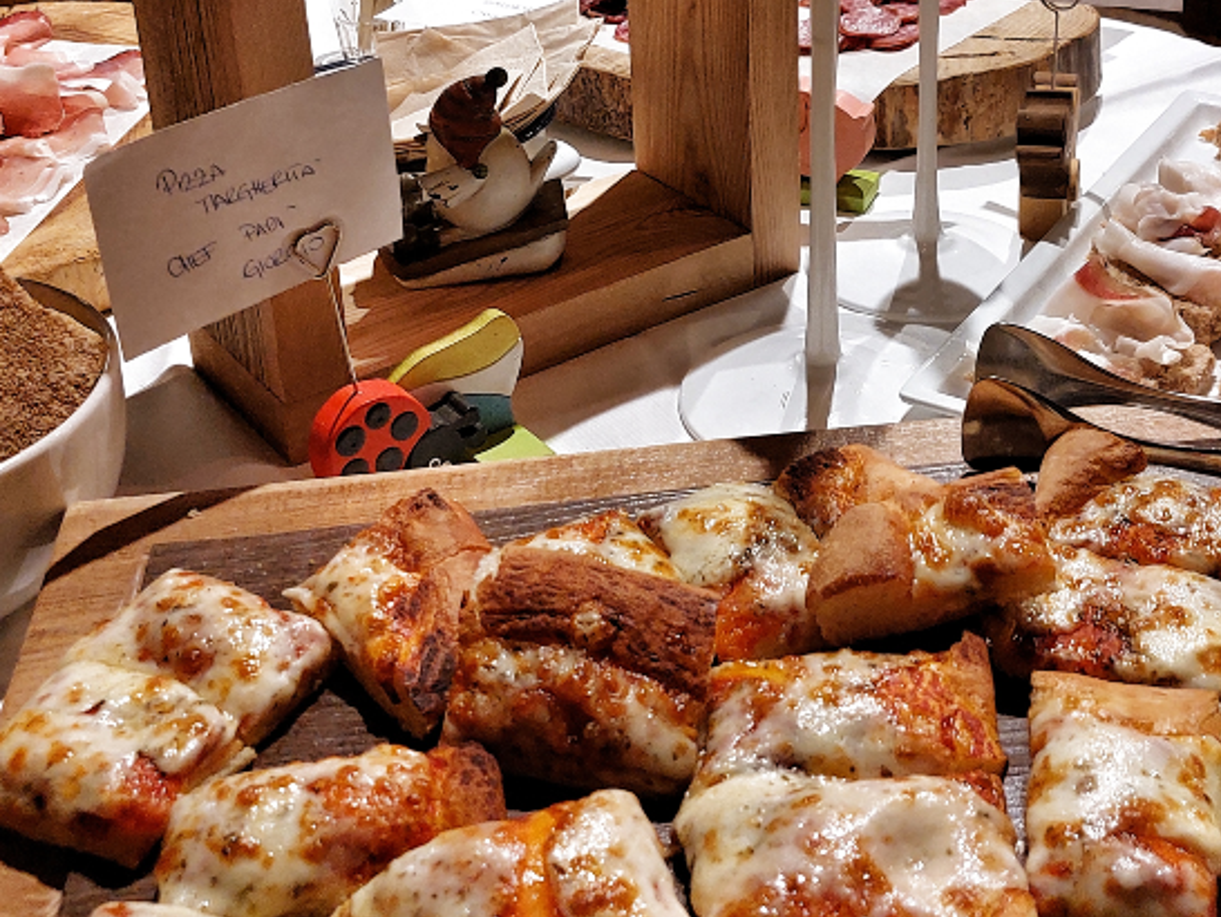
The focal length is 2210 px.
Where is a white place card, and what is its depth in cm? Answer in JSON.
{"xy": [244, 202], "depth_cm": 74.1}
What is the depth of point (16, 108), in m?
1.042
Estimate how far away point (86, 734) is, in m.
0.596
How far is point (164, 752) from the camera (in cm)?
59.9
